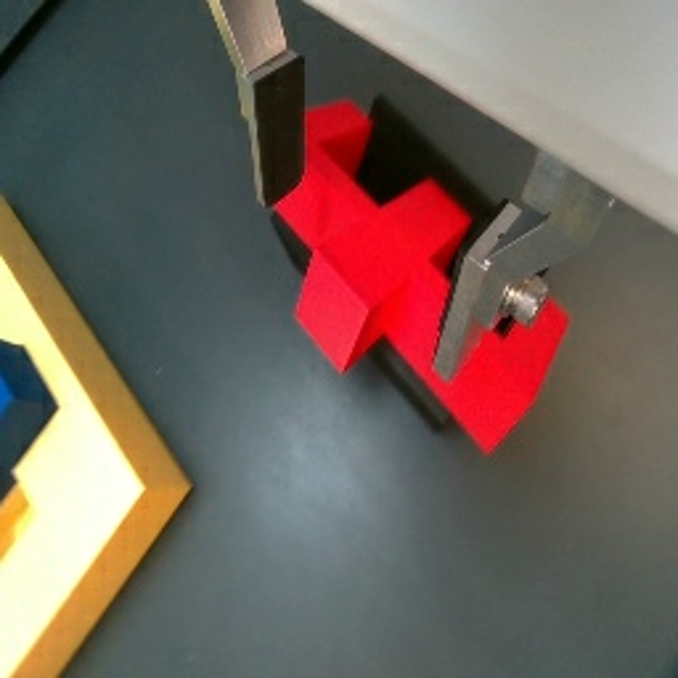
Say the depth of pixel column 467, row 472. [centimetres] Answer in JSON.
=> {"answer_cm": 23.2}
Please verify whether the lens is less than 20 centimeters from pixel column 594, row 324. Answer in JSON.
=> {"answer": false}
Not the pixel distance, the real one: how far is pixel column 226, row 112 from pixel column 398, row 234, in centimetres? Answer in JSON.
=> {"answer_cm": 17.3}
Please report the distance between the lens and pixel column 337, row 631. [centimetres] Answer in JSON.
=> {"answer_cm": 22.7}
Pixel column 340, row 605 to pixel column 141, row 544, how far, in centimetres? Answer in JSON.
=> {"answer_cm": 11.5}
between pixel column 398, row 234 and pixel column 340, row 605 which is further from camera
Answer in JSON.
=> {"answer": "pixel column 340, row 605"}
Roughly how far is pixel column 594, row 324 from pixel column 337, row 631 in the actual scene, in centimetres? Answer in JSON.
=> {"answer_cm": 19.5}
